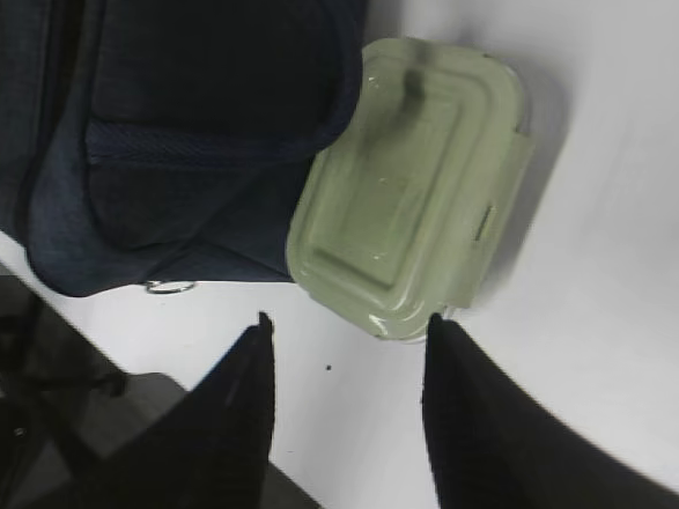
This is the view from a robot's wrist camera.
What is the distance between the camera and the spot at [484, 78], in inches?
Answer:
It's roughly 10.1 in from the lens.
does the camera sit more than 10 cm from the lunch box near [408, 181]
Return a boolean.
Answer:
true
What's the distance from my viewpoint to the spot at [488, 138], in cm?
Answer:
Somewhere near 25.2 cm.
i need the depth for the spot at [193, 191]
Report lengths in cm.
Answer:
Its depth is about 25.9 cm.
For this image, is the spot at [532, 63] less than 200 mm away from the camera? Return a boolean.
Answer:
false
